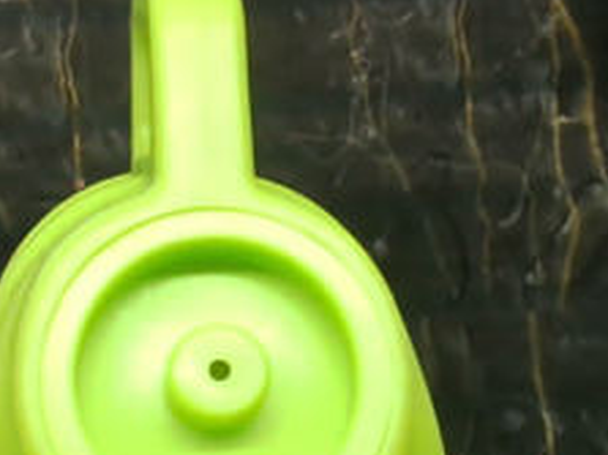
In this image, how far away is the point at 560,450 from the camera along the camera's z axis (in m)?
0.466

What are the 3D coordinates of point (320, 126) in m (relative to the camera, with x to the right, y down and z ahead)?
(0.006, -0.037, 0.457)

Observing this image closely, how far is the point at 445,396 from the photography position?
18.14 inches

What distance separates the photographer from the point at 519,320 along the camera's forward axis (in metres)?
0.466

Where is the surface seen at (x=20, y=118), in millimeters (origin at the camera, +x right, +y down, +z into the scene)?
(-102, -39, 439)

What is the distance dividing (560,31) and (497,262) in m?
0.091

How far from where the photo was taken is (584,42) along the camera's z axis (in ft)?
1.559

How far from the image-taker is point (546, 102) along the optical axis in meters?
0.472

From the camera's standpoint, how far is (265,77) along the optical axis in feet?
1.492

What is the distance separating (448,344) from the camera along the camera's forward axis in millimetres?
461

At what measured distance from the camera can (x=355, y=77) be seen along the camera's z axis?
46.0cm

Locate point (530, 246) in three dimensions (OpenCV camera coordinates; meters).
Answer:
(0.085, 0.007, 0.468)

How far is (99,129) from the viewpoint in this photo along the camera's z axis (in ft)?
1.454
